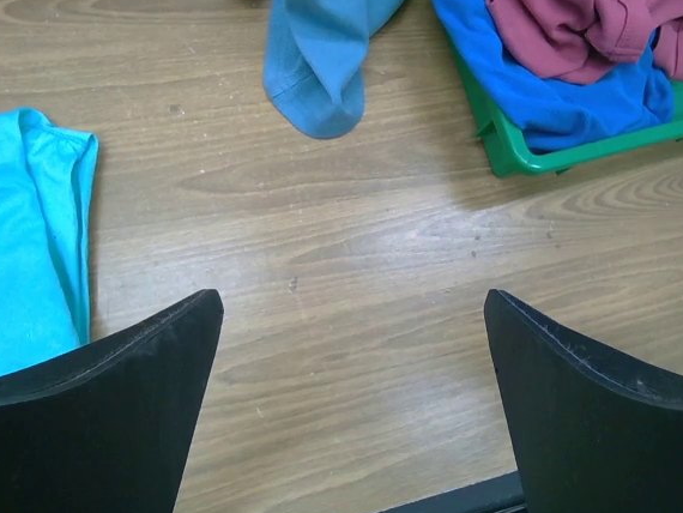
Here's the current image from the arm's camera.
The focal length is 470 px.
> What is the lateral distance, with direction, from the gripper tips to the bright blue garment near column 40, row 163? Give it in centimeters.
left: 20.7 centimeters
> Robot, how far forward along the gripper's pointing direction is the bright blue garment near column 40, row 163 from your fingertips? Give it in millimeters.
151 millimeters
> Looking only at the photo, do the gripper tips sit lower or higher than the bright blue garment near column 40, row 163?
lower
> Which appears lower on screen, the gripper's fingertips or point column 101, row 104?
the gripper's fingertips
